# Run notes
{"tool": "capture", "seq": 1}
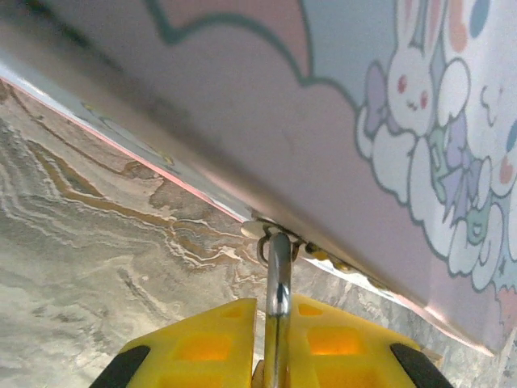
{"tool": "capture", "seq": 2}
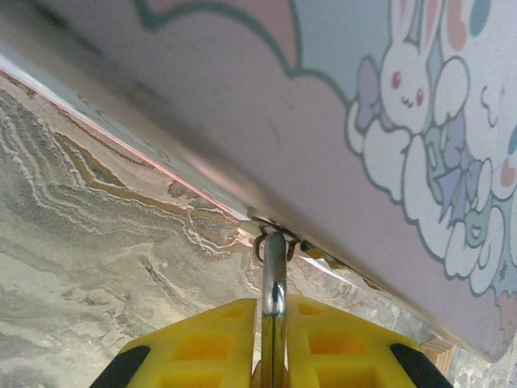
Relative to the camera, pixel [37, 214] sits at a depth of 82 mm.
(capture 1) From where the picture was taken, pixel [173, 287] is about 109 mm away.
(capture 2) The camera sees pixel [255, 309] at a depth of 80 mm.
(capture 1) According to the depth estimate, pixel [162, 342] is 64 mm from the camera.
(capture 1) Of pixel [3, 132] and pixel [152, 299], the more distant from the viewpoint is pixel [152, 299].
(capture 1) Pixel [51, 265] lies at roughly 85 mm from the camera.
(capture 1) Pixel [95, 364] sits 96 mm from the camera.
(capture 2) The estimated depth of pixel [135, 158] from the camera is 94 mm.
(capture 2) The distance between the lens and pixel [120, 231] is 96 mm.
